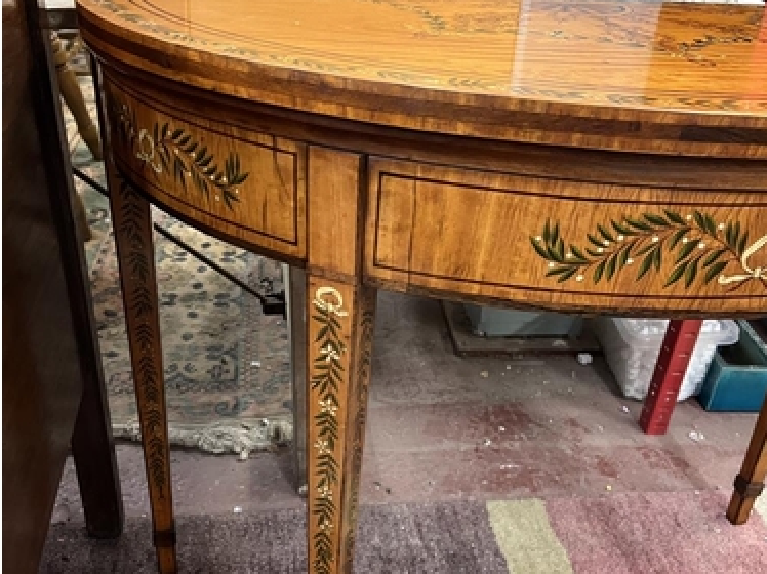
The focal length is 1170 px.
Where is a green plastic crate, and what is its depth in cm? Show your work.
Location: (739, 376)
Opposite edges: (718, 411), (757, 333)
Apparent span = sqrt((757 - 718)^2 + (411 - 333)^2) = 87 px
Actual span ≈ 17.9 cm
Depth = focal length * actual span / apparent span = 1170 * 17.9 / 87 = 240.7 cm
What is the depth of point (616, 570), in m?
1.93
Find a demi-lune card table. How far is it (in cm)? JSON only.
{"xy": [425, 183], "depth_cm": 107.2}
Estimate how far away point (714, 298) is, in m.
1.13
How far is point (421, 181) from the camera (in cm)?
107.2
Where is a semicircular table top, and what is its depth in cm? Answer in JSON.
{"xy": [456, 60], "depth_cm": 110.7}
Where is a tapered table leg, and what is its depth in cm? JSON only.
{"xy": [335, 484], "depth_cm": 131.4}
